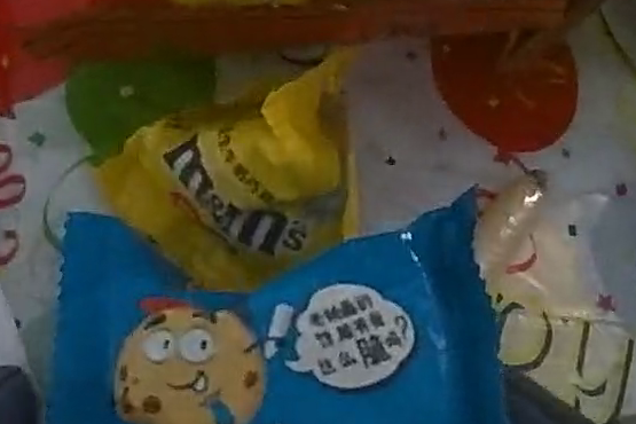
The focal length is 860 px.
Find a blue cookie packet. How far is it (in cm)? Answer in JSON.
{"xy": [336, 395], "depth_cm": 13.4}
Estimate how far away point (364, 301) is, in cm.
14.2
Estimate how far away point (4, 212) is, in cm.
17.3
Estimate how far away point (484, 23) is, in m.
0.17
